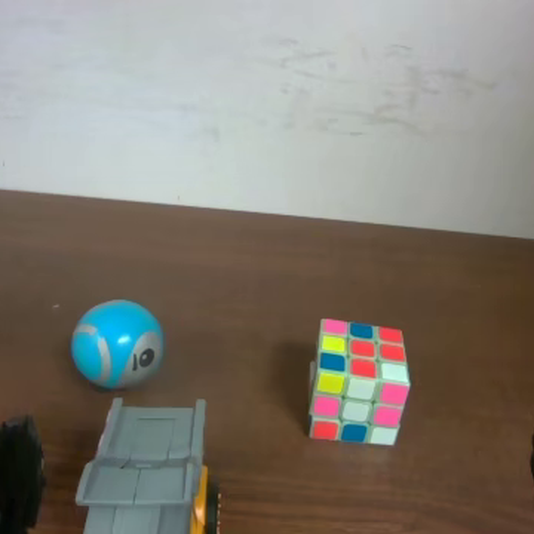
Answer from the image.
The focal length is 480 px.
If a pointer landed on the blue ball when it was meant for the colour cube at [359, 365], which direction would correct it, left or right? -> Right
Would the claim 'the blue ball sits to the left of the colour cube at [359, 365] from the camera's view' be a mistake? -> No
